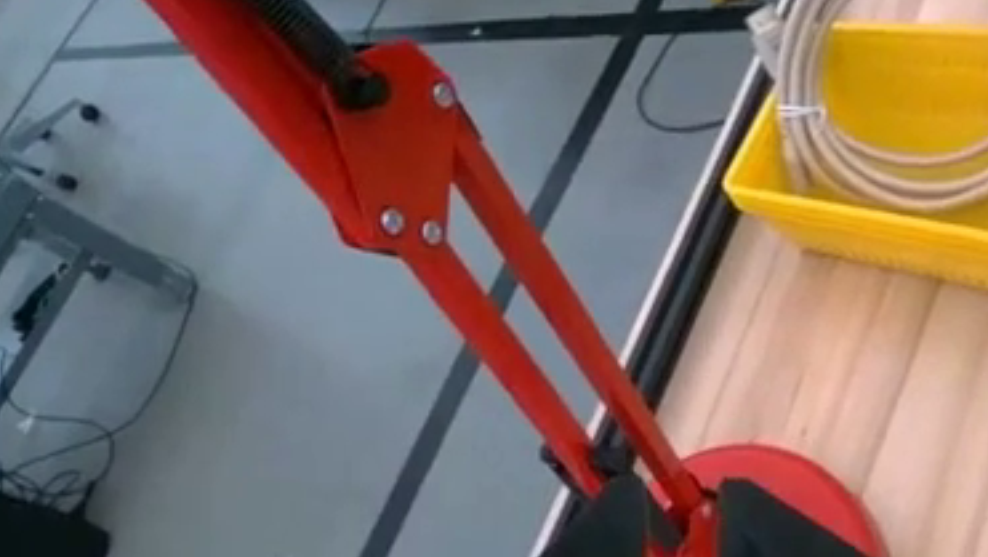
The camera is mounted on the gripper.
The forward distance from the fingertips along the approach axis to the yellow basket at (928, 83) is 37.7 centimetres.
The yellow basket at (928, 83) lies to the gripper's right.
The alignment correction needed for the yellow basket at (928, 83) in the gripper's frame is 15.6 centimetres to the right and 4.4 centimetres up.
